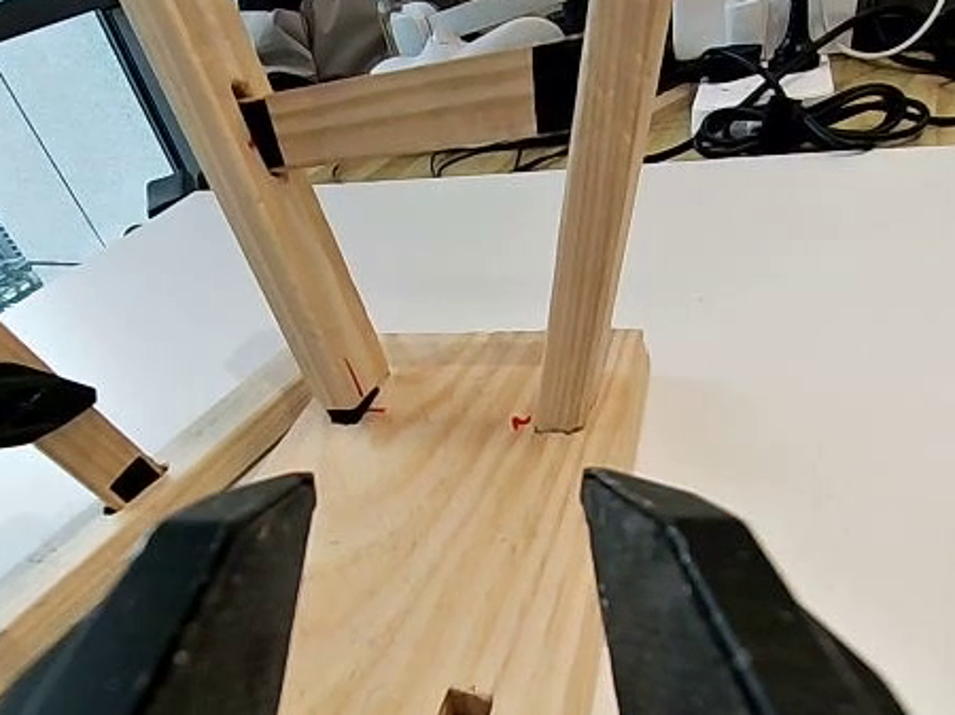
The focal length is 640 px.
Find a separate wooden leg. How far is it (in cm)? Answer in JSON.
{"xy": [591, 240], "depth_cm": 19.3}
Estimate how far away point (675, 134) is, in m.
0.495
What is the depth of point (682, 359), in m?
0.285
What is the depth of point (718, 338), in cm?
29.0
